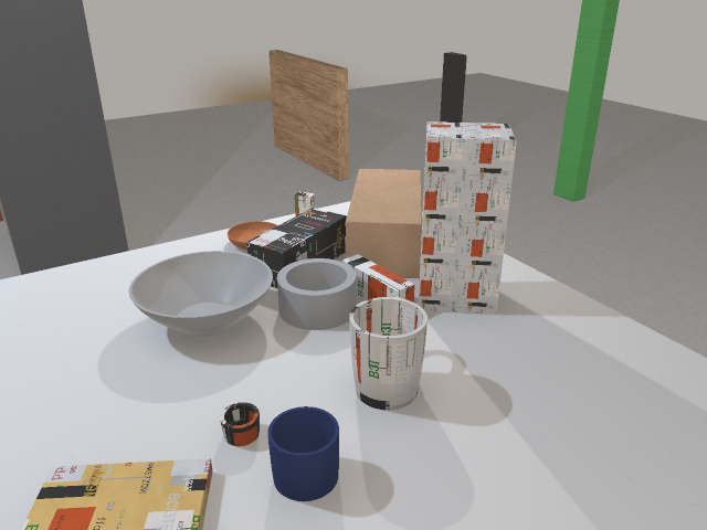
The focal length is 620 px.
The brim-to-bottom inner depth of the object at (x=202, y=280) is 5 cm.
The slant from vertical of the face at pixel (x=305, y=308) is 0°.
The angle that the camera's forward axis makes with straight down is 63°.
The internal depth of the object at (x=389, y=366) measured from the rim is 9 cm.
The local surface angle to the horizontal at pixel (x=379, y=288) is 89°.
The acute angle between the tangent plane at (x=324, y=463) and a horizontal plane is 89°.
